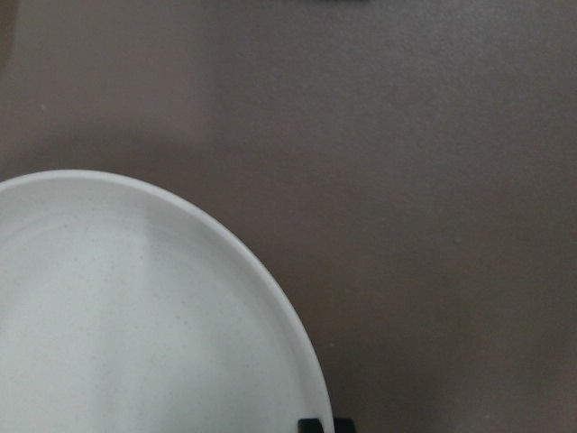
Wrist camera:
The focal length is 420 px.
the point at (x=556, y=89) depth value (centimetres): 16
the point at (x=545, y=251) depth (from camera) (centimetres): 16
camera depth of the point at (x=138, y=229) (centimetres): 17
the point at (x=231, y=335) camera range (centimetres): 17
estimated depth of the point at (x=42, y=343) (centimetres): 18
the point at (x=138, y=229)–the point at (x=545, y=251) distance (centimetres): 16
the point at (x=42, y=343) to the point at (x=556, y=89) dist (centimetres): 23
